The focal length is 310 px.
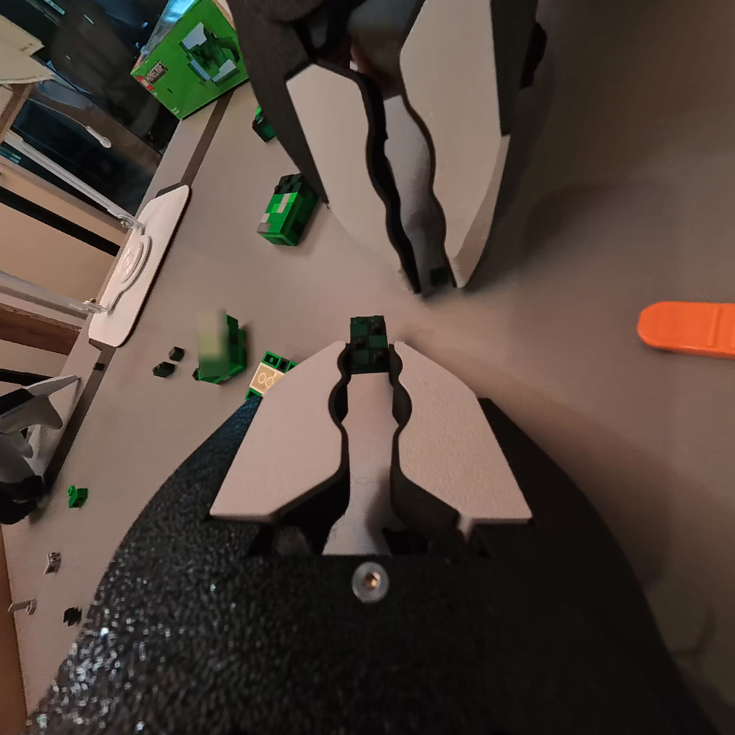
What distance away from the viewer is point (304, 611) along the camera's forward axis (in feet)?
0.151

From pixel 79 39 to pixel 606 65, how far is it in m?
3.716

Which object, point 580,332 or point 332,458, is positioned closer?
point 332,458

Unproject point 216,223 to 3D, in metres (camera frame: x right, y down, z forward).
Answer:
(-0.160, -0.152, 0.325)

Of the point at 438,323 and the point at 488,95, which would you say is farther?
the point at 438,323

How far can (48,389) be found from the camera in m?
0.390

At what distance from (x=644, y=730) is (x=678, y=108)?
18.4cm

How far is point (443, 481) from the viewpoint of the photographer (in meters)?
0.070

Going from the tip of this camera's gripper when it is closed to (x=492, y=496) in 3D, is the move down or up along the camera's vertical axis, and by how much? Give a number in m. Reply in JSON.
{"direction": "down", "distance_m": 0.037}

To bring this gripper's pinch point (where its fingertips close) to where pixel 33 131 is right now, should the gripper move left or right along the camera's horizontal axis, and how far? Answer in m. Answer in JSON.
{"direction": "left", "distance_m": 2.775}

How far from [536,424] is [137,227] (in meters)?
0.562

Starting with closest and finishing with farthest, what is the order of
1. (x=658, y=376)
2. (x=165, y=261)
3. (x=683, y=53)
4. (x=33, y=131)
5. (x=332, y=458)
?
(x=332, y=458) → (x=658, y=376) → (x=683, y=53) → (x=165, y=261) → (x=33, y=131)

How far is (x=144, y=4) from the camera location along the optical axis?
242.5cm

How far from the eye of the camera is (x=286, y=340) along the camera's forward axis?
0.205 meters

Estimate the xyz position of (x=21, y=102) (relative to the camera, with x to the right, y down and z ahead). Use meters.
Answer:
(-0.364, -0.279, 0.324)

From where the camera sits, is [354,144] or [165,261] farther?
[165,261]

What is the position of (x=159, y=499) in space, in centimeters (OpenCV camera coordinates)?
(-4.4, 2.8, 6.5)

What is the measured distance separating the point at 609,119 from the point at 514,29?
3.10 inches

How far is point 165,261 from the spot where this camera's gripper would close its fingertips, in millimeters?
357

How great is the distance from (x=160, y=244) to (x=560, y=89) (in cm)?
42.9

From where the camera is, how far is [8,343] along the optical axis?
260.8 cm

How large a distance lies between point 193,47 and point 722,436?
1.957ft

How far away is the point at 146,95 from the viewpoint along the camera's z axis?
2.183 metres

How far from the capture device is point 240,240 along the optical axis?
0.283 m

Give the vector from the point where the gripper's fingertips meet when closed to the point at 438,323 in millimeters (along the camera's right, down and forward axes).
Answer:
(34, -12, 3)

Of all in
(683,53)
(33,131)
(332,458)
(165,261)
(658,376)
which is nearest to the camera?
(332,458)

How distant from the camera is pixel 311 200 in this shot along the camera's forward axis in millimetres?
230
